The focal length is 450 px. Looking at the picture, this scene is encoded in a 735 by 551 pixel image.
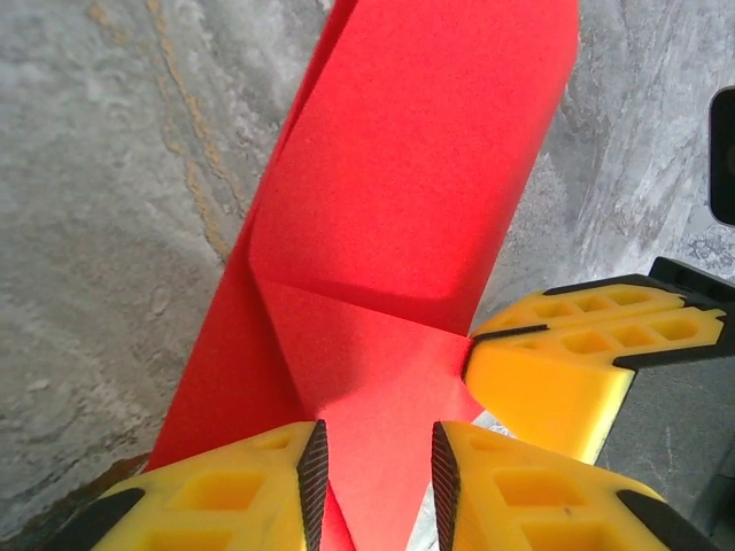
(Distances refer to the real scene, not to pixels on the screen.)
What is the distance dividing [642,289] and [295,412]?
11.3 centimetres

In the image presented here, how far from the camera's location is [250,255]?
75mm

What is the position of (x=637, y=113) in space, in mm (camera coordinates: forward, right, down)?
(224, 133, -82)

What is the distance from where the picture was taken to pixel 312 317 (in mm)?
88

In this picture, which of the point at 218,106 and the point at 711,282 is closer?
the point at 218,106

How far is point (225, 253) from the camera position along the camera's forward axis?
0.071 meters

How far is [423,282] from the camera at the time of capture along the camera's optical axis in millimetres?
118

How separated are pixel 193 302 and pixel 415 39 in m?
0.065

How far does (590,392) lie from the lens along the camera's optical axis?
105 millimetres

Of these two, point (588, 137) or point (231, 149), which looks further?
point (588, 137)

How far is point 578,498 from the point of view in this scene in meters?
0.063

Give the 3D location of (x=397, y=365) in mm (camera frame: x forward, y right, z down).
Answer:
(116, 6, 23)

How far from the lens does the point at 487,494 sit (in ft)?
0.204

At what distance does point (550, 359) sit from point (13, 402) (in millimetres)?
105

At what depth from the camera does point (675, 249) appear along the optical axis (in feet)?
1.652

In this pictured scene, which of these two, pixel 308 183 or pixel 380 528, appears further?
pixel 380 528

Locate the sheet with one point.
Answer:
(391, 195)

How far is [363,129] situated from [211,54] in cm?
3.2
